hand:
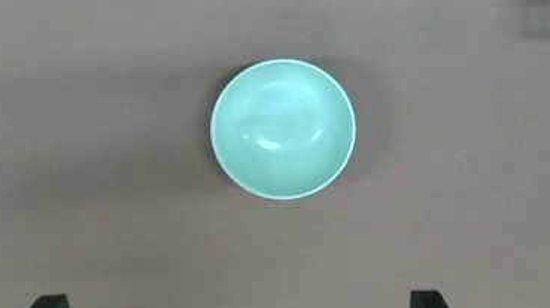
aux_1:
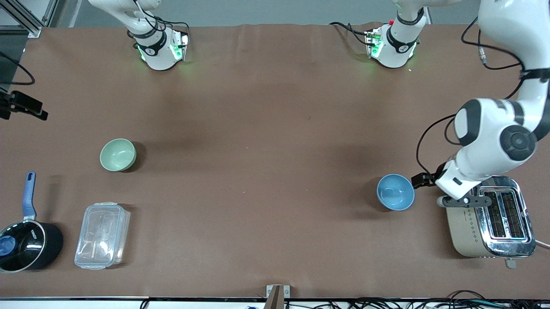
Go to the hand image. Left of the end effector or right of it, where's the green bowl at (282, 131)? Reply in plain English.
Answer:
Right.
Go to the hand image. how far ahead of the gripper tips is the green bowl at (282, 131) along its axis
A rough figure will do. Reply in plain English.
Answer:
42 cm ahead.
